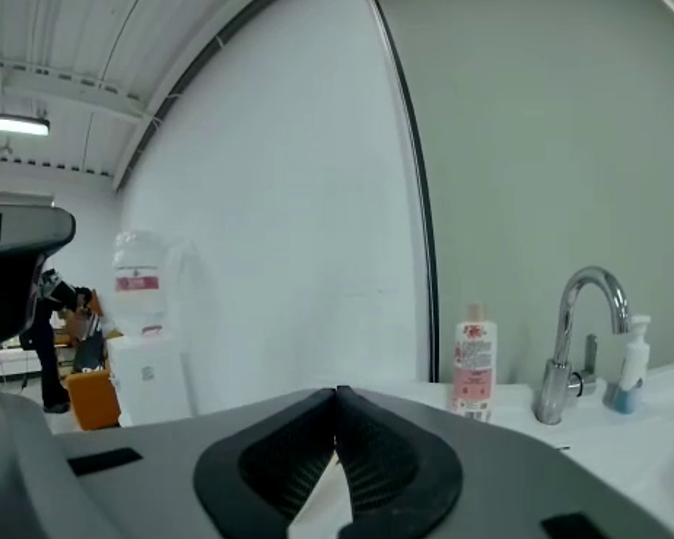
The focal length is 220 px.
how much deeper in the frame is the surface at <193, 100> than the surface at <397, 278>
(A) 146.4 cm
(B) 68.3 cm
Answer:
B
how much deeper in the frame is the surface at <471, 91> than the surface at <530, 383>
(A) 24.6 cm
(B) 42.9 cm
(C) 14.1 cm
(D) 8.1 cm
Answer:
D
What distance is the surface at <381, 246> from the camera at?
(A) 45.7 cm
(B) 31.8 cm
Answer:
A
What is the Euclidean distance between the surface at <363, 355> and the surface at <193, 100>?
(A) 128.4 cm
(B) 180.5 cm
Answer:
B
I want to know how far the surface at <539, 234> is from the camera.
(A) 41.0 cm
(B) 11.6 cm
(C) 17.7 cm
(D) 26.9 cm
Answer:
A
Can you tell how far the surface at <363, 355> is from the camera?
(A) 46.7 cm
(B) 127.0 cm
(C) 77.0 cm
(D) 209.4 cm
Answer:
A
